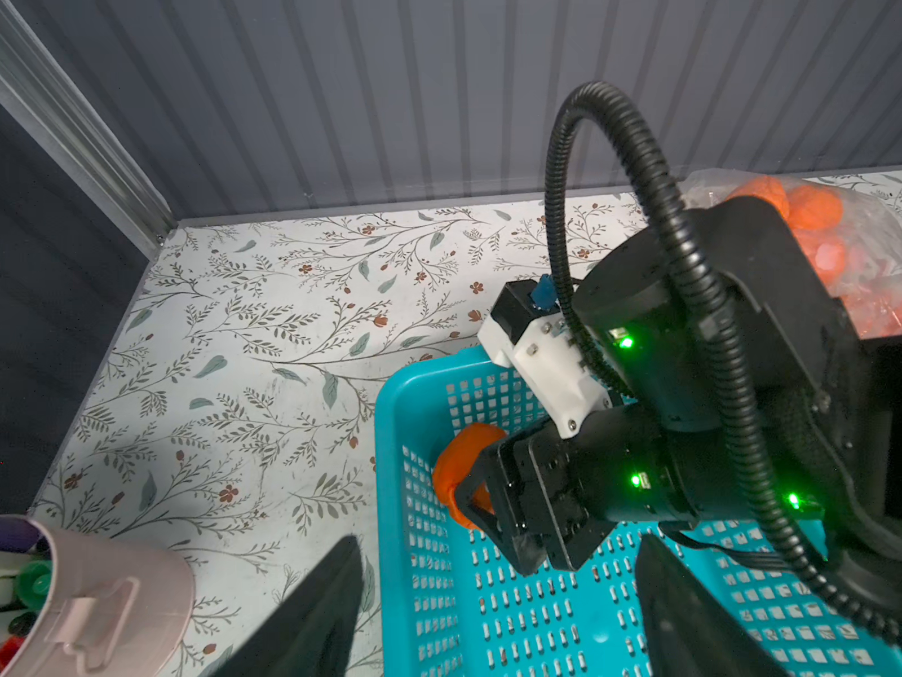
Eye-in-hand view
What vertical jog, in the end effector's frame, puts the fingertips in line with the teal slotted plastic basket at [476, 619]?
The gripper should go 8.4 inches down.
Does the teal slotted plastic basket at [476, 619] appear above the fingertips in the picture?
No.
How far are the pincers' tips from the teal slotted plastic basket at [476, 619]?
It measures 9.3 inches.
